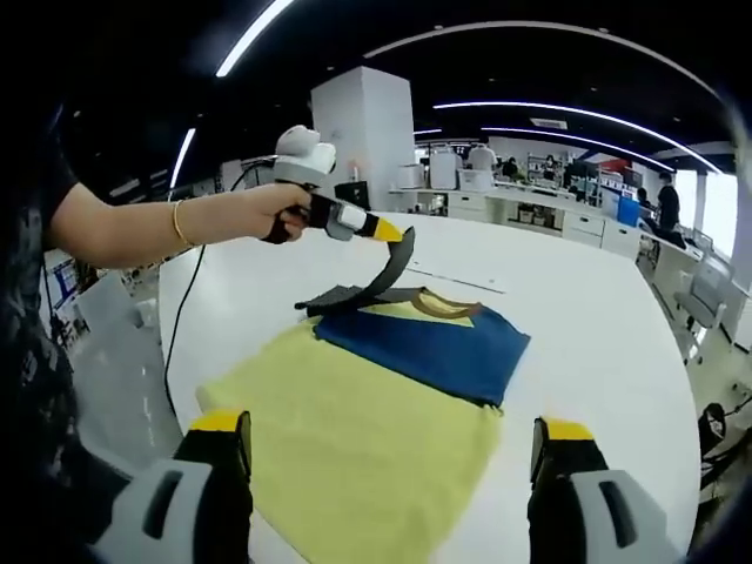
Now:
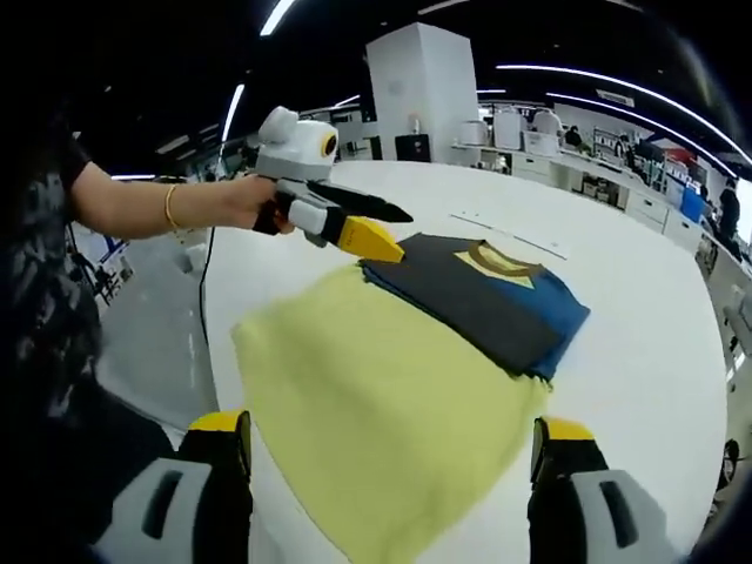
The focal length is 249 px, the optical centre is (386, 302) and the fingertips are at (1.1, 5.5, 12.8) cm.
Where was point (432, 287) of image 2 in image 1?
[380, 338]
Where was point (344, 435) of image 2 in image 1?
[321, 479]
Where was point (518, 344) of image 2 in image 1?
[466, 378]
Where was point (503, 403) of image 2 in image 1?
[459, 433]
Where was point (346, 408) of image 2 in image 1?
[317, 455]
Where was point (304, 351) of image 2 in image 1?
[270, 409]
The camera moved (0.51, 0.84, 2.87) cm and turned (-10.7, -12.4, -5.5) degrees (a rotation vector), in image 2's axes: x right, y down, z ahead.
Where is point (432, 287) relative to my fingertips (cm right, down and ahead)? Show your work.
Same point in image 1: (380, 338)
Lens distortion: small
With the camera's turn undone = (380, 338) rotated by (10.7, 12.4, 5.5) degrees = (433, 293)
Parallax in y = 293 - 287 = 6 px, too small to triangulate
Depth ≈ 33.7 cm
Right of the camera = (x - centre x) × depth / focal length = (432 - 386) × 33.7 / 249 = 6.2 cm
Down from the camera = (y - centre y) × depth / focal length = (287 - 302) × 33.7 / 249 = -2.0 cm
Offset = (right, down, depth) - fingertips = (6.2, -2.0, 33.7) - (1.1, 5.5, 12.8) = (5.1, -7.5, 20.9) cm
If I closed now, would that point be between the fingertips? no
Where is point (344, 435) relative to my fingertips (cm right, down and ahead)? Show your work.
Same point in image 1: (321, 479)
Lens distortion: too large to triangulate
Depth ≈ 19.9 cm
Right of the camera ≈ -3.8 cm
Down from the camera ≈ 12.0 cm
Offset = (right, down, depth) - fingertips = (-3.8, 12.0, 19.9) - (1.1, 5.5, 12.8) = (-4.9, 6.5, 7.1) cm
If I closed now, would that point be between the fingertips? no
